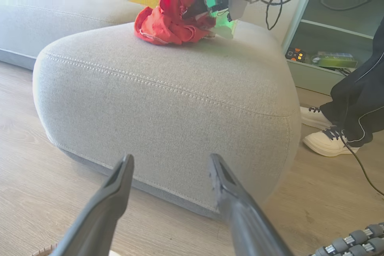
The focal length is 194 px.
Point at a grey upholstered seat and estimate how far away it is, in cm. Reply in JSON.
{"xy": [169, 103], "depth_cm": 32.4}
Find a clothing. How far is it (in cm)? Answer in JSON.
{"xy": [169, 26], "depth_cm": 37.8}
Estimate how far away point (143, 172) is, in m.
0.422
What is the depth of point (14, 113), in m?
0.745
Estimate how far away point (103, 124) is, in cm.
38.9
